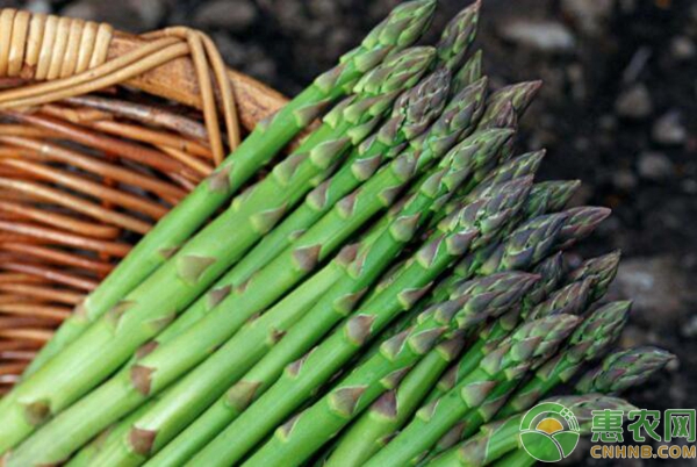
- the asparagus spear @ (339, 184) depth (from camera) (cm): 57.8
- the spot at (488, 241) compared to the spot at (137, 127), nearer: spot at (488, 241)
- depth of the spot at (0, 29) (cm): 61.0
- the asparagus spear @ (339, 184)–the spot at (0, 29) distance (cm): 15.1
